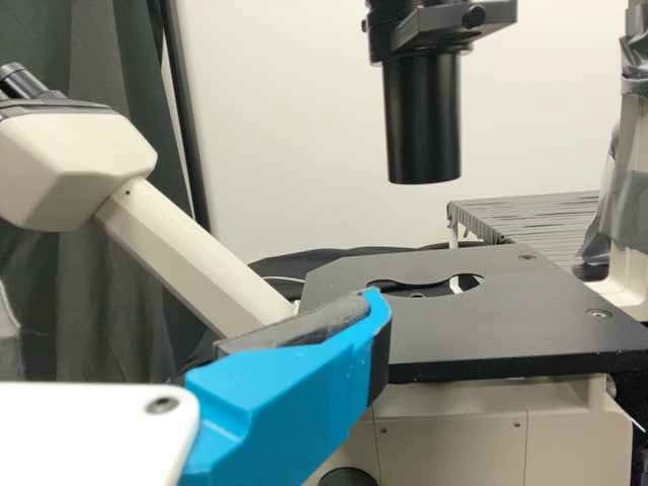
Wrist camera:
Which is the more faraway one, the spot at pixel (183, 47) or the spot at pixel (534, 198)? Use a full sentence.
Measured from the camera, the farther of the spot at pixel (183, 47) and the spot at pixel (534, 198) is the spot at pixel (183, 47).
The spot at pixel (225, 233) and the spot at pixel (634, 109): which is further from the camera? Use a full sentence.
For the spot at pixel (225, 233) versus the spot at pixel (634, 109), the deeper object is the spot at pixel (225, 233).
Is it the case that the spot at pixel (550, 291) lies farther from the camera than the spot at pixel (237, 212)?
Nope
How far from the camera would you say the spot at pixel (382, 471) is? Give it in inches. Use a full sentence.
From the lens, the spot at pixel (382, 471) is about 10.9 inches away.
